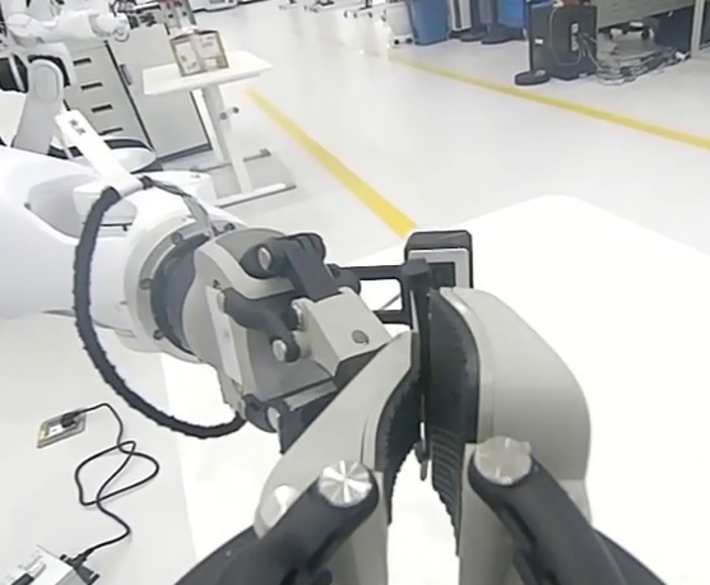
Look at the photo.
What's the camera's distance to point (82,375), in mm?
about 1945 millimeters

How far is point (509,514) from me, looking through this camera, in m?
about 0.077 meters

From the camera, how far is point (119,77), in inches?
about 138.1 inches

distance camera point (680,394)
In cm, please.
about 43.5 centimeters

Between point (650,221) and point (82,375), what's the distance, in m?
about 2.075 meters

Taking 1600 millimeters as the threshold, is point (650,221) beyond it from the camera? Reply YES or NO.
YES

